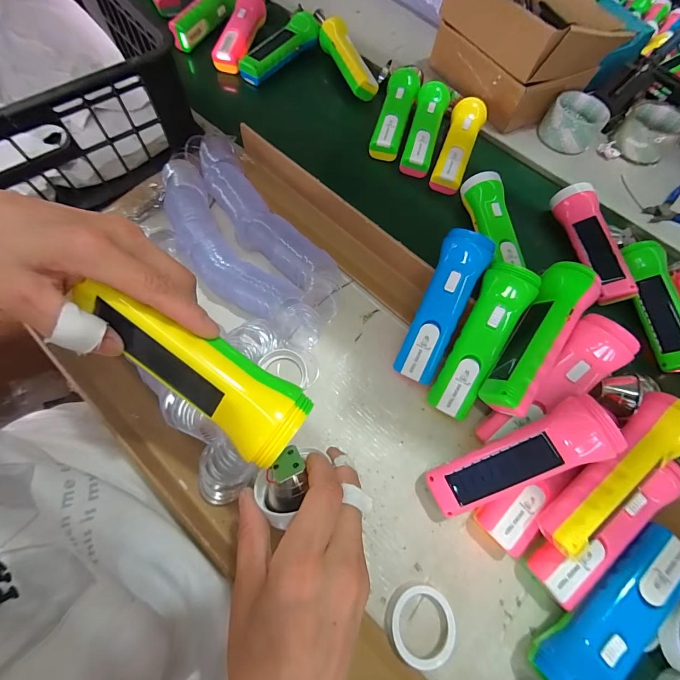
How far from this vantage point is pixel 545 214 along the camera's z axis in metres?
0.507

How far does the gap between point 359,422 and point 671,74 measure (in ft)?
4.134

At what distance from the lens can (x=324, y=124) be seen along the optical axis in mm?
596

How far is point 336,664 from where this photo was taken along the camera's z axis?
177 mm

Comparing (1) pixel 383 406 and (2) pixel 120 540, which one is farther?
(1) pixel 383 406

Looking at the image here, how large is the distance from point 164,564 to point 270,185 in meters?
0.444

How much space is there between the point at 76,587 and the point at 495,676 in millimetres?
321

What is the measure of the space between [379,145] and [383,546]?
49.8 cm

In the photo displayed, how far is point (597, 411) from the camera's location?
28.7cm

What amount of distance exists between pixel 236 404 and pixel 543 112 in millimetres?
678

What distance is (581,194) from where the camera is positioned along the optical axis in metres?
0.451

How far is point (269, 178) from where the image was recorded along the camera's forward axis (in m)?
0.472

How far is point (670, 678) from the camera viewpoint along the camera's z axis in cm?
30.2

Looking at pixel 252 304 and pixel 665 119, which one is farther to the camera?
pixel 665 119

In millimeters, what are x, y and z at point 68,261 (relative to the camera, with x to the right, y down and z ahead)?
(-141, -42, 181)

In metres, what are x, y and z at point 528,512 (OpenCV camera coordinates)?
(0.163, 0.148, 0.313)

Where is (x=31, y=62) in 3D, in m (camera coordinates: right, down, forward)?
(-0.485, -0.438, 0.526)

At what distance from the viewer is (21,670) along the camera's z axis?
170mm

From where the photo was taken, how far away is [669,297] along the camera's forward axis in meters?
0.413

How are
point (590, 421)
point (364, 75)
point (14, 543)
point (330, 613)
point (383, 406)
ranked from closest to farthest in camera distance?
1. point (330, 613)
2. point (14, 543)
3. point (590, 421)
4. point (383, 406)
5. point (364, 75)

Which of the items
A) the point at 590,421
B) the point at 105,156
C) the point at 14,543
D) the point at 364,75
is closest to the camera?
the point at 14,543

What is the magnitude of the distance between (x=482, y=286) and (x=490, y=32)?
17.01 inches

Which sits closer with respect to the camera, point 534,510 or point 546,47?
point 534,510
